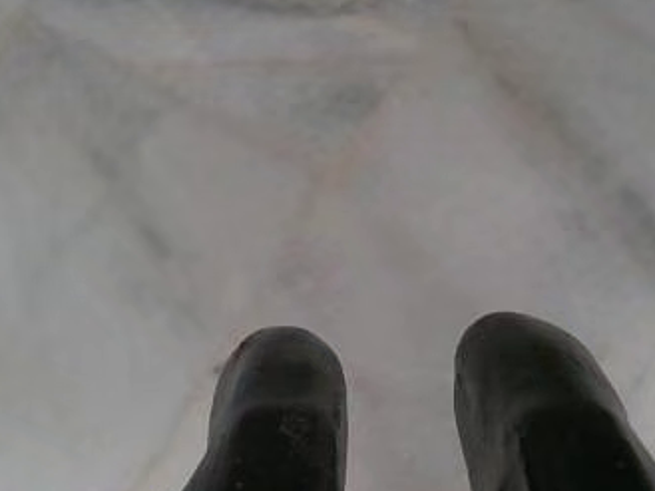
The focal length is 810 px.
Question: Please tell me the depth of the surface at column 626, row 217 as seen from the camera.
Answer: 26.0 inches

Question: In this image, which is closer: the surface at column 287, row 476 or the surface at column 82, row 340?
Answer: the surface at column 287, row 476

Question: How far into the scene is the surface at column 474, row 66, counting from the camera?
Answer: 27.3 inches

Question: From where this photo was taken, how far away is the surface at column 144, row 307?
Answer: 26.2 inches

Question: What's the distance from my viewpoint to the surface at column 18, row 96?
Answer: 28.2 inches

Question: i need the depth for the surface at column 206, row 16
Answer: 28.2 inches

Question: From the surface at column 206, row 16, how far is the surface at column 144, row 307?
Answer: 10.0 inches

